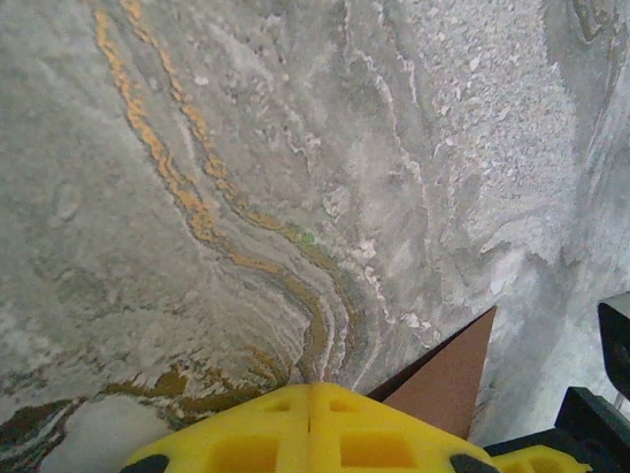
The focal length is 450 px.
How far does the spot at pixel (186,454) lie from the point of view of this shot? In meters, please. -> Approx. 0.064 meters
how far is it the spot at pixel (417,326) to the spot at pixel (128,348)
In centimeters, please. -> Approx. 8.0 centimeters
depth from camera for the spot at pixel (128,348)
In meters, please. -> Approx. 0.061 meters
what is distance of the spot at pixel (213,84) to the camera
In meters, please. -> Approx. 0.058 meters
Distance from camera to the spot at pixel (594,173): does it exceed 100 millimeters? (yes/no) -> Yes
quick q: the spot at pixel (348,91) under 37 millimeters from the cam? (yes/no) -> No
